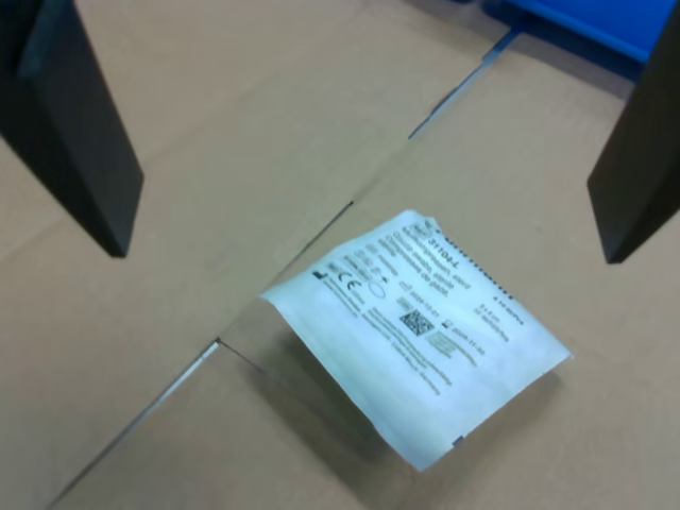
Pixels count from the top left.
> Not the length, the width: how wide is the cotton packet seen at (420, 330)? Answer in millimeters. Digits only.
68
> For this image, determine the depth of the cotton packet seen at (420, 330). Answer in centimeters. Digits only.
19.2
